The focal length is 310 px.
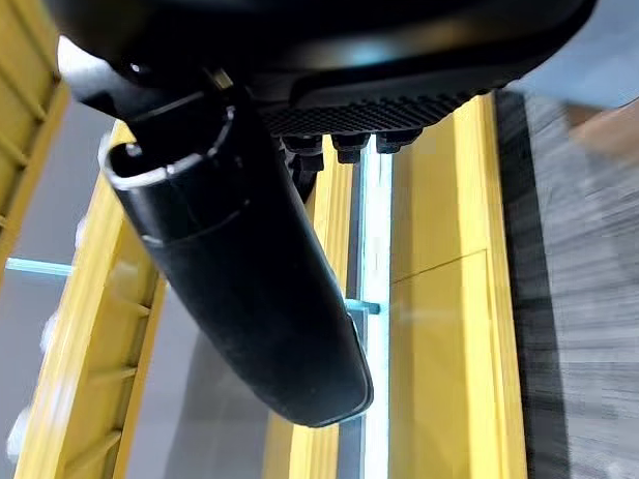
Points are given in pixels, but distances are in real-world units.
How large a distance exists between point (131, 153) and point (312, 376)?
0.063 metres

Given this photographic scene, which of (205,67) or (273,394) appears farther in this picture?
(273,394)

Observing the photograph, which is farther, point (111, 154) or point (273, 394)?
point (273, 394)

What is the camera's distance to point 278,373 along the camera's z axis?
76 millimetres

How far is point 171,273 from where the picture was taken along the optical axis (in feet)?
0.201

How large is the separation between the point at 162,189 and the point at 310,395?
0.062 metres

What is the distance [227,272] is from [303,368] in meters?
0.033

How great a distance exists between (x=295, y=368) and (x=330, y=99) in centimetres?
6.2

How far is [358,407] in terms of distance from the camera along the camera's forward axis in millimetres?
93

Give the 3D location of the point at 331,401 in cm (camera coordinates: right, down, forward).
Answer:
(0.3, 4.5, 8.6)

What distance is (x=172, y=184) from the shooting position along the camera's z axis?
5.1cm

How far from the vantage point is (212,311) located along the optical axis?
0.066 meters

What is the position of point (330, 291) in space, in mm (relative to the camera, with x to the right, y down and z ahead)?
(3, 13, 79)

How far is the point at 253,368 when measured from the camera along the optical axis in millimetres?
75

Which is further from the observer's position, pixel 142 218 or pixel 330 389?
pixel 330 389

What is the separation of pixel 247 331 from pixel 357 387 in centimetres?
4.0

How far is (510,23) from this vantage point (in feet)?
0.137

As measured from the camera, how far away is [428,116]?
7.0 centimetres

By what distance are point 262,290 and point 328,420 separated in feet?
0.163

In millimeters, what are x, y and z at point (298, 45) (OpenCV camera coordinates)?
(-3, -29, 48)

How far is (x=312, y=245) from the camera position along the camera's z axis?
74 mm
